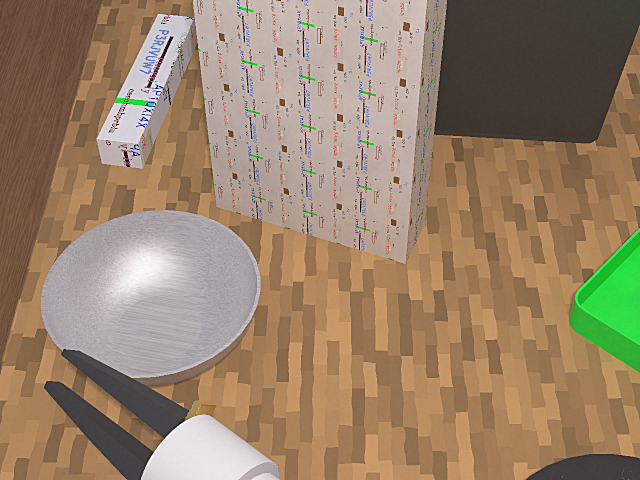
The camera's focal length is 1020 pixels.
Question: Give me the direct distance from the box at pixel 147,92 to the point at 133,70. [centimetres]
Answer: My estimate is 4.2 cm.

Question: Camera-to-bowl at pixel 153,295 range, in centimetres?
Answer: The bowl at pixel 153,295 sits about 92.3 cm away.

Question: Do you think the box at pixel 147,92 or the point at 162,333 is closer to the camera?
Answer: Should be the point at 162,333.

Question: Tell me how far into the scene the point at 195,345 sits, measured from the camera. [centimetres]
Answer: Somewhere near 88.4 cm.

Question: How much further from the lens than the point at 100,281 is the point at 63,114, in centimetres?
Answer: 132.4 cm farther.

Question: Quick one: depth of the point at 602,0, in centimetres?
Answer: Approximately 87.5 cm.

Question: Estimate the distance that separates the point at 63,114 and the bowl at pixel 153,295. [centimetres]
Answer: Roughly 141.6 cm in a straight line.

